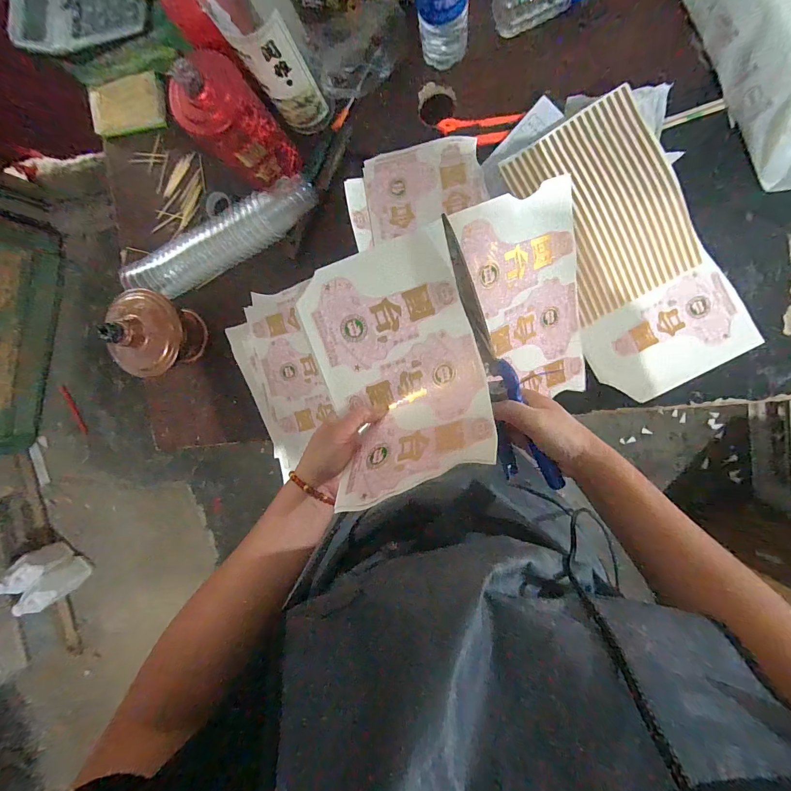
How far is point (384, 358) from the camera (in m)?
0.319
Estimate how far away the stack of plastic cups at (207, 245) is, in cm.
54.2
